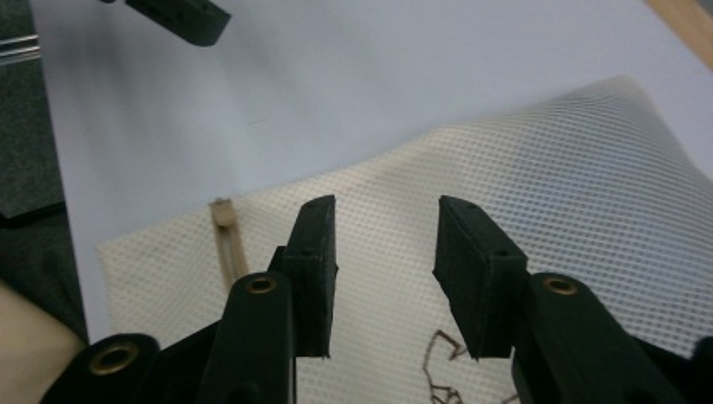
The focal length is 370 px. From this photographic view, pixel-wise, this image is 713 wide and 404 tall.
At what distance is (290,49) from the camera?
10.52 inches

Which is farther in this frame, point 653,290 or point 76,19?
point 76,19

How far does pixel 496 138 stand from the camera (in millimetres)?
216

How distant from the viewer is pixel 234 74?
0.829ft

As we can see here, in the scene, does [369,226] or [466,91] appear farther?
[466,91]

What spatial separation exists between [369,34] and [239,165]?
0.146 meters

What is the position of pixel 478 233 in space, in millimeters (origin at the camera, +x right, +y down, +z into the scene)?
(28, 7, 82)

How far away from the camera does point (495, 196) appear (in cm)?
20.8

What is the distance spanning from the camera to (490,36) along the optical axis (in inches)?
11.70

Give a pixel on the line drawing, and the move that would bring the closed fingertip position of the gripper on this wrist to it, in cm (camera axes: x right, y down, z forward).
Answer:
[441,371], offset (3.5, 8.1, 7.5)

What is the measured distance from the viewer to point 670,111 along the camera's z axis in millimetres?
286

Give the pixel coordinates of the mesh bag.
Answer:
(538,219)

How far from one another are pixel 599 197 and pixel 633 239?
27mm

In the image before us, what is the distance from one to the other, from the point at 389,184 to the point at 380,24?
0.146 meters

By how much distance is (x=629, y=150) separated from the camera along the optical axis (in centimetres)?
21.5

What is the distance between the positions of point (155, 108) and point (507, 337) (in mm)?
243

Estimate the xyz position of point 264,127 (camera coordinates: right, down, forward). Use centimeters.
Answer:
(-6.0, -4.9, 23.9)

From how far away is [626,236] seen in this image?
0.642 ft

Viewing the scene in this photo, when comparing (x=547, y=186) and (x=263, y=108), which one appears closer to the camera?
(x=547, y=186)
